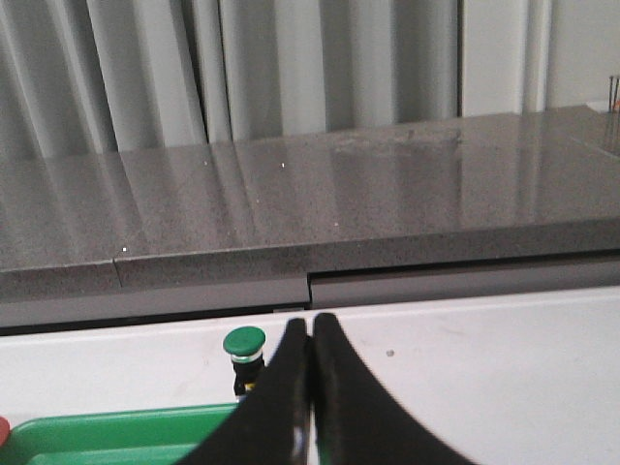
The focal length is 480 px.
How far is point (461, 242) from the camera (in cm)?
54.6
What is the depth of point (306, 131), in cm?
116.8
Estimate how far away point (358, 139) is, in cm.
102.3
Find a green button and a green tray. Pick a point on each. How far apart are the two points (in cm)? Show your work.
Green button: pixel (244, 341), depth ≈ 42.7 cm
Green tray: pixel (147, 436), depth ≈ 42.5 cm
Difference across the image ≈ 11.8 cm
Depth difference = 42.7 - 42.5 = 0.2 cm
Total distance = √(difference across the image² + depth difference²) = √(11.8² + 0.2²) = 11.8 cm
